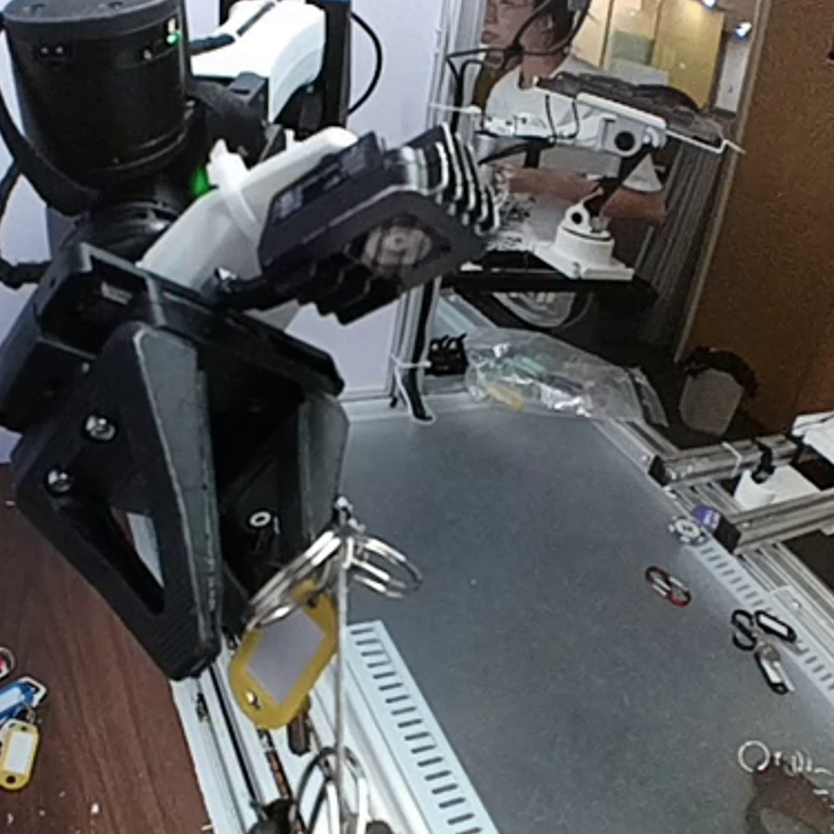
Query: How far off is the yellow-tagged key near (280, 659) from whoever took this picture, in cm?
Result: Approx. 16.3cm.
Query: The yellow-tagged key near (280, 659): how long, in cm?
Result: Approx. 3.2cm.
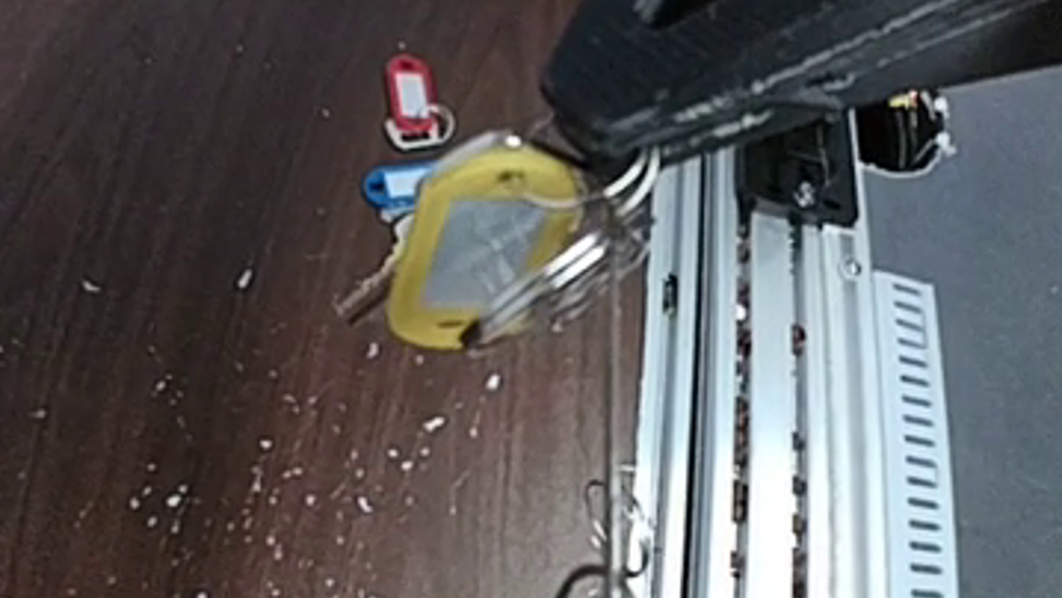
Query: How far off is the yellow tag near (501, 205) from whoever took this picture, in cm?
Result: Approx. 12.6cm.
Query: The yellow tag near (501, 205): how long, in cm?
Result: Approx. 3.0cm.
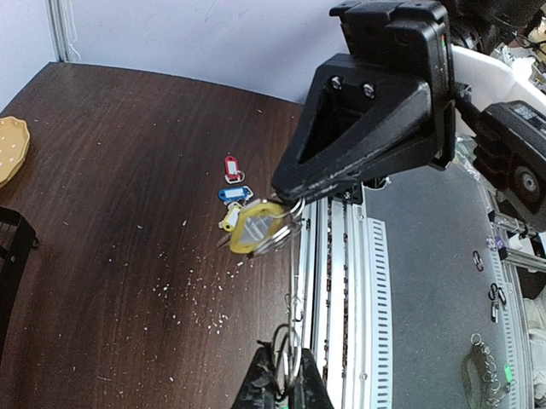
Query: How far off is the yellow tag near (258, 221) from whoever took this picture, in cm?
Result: Approx. 12.7cm.
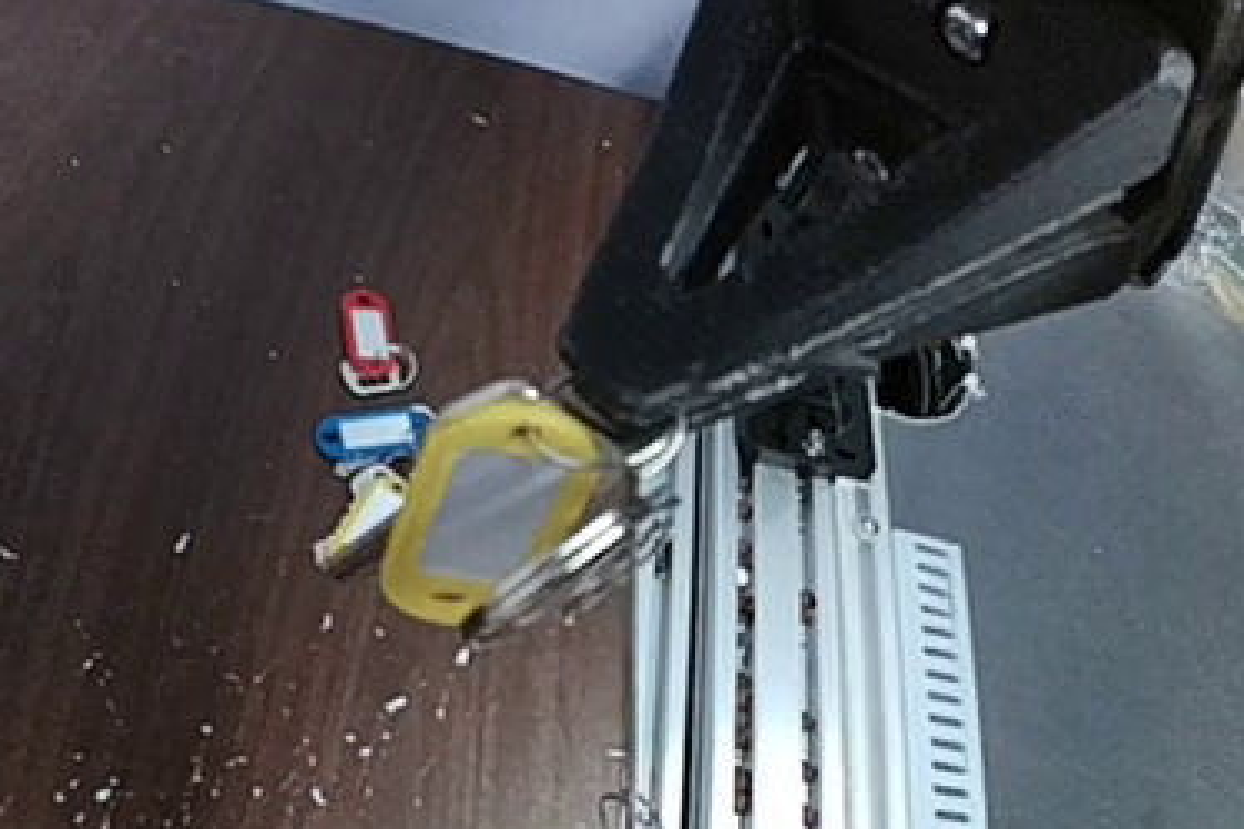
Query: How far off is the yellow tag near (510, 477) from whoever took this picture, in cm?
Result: Approx. 13.3cm.
